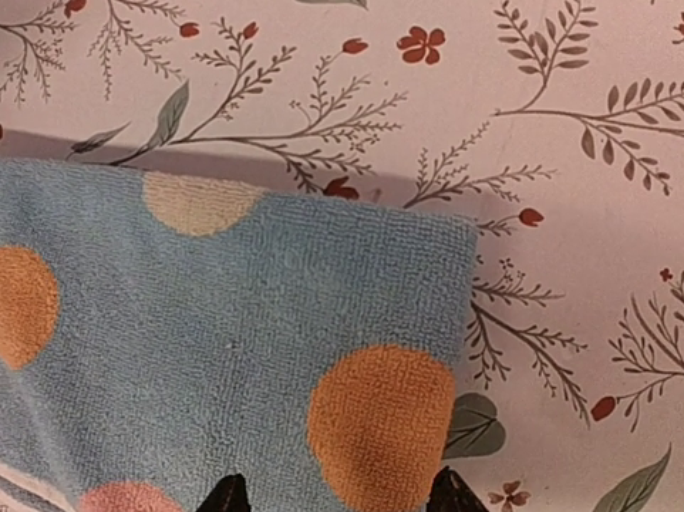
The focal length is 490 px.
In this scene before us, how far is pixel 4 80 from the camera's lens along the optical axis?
0.19 metres

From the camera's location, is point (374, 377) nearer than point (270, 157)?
Yes

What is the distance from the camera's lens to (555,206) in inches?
5.36

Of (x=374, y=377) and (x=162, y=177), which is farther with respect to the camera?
(x=162, y=177)

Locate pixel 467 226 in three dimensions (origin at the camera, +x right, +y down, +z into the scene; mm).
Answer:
(32, -7, 121)

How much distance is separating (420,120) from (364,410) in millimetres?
90

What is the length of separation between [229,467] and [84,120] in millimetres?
146

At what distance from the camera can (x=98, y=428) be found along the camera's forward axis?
0.431 feet

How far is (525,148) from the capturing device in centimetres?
14.1

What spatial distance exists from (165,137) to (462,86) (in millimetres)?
106

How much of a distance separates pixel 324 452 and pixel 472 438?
43 mm

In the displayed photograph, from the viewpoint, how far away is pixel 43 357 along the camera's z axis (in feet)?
0.45

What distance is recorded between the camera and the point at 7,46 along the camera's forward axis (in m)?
0.20

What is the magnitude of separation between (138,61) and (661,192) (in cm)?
19.9

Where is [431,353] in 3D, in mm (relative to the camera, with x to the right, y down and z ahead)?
(22, 24, 116)

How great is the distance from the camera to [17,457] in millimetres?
135

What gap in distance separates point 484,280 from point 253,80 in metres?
0.10

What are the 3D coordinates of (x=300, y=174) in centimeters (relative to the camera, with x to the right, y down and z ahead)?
(-1.3, -2.6, 15.2)

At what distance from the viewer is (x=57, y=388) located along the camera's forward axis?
0.14 m

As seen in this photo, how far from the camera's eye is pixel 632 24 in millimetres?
141

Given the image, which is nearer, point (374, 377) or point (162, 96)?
point (374, 377)
